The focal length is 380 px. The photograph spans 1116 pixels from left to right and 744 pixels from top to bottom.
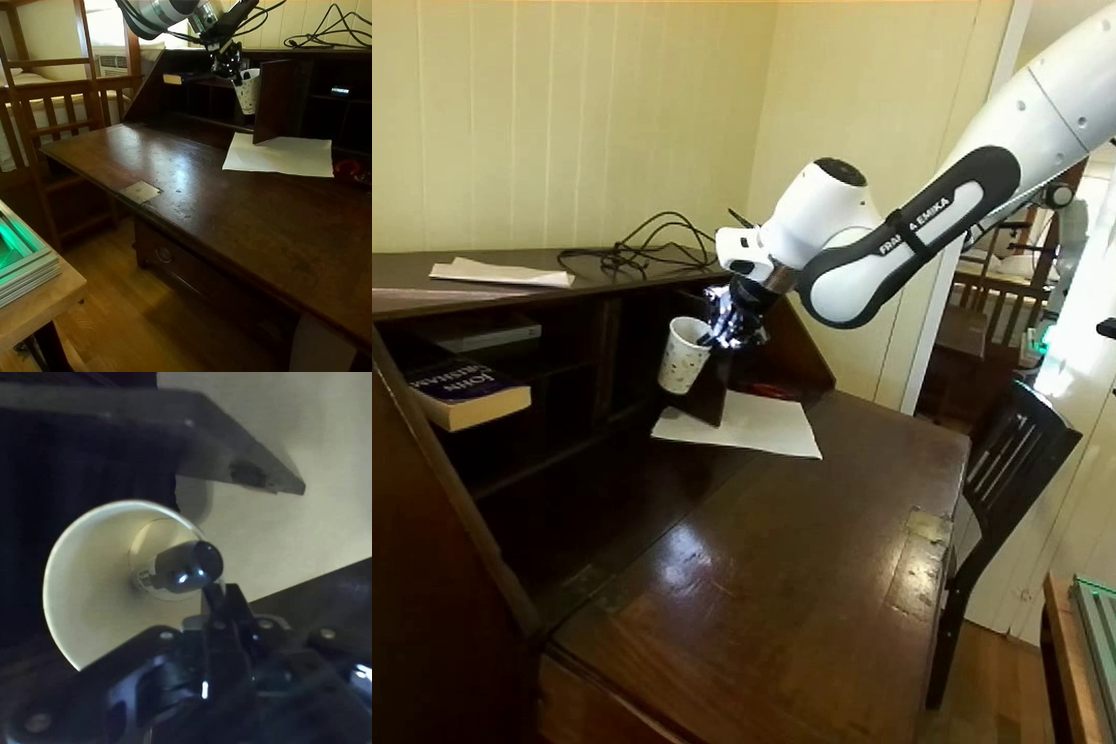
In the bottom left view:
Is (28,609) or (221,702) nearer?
(221,702)

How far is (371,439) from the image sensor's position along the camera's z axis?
0.976 ft

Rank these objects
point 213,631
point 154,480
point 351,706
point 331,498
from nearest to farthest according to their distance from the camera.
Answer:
point 351,706 < point 213,631 < point 331,498 < point 154,480

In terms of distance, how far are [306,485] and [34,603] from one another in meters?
0.230

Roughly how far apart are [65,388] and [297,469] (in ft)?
0.736

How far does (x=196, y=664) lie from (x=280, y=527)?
22.4cm

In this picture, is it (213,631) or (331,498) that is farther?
(331,498)

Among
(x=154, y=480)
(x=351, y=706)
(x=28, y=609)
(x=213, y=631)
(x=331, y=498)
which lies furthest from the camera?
(x=154, y=480)

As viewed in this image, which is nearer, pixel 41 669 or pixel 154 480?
pixel 41 669

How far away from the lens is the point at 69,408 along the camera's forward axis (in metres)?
0.141

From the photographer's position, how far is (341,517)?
1.010 ft

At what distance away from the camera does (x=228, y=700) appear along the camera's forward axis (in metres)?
0.084

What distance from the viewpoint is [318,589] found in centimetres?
31.8

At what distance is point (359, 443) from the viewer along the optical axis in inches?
11.84

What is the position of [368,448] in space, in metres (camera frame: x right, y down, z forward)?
(0.136, -0.082, 0.298)

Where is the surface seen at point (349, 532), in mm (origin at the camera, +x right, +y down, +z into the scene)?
(127, -20, 306)

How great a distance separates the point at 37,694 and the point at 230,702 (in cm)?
21.6

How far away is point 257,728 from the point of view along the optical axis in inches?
2.94

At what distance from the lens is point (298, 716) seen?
0.293 feet

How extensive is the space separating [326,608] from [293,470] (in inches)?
4.55

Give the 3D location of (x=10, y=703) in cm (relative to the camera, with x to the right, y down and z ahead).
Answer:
(-11.2, 9.3, 23.5)

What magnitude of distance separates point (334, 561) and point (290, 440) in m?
0.105

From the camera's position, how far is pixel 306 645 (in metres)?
0.117
